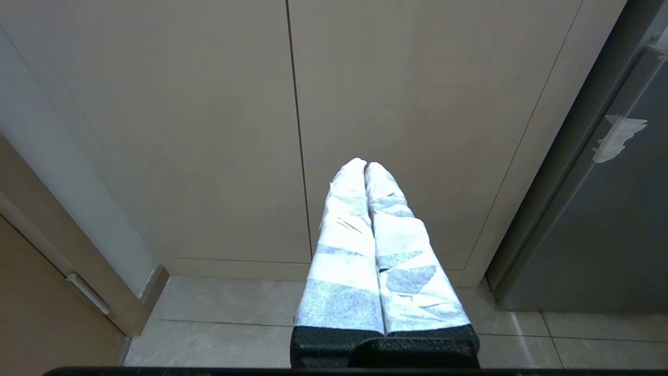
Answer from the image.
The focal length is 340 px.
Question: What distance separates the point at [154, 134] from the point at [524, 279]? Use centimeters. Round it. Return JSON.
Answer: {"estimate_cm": 108}

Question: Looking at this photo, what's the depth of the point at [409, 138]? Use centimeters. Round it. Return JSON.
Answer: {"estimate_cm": 81}

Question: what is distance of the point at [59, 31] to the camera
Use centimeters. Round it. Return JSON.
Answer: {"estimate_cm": 71}

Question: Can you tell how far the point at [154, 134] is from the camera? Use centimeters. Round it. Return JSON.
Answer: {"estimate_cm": 88}

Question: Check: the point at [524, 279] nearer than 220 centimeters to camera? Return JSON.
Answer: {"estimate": true}

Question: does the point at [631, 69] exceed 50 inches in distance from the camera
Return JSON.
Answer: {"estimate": false}

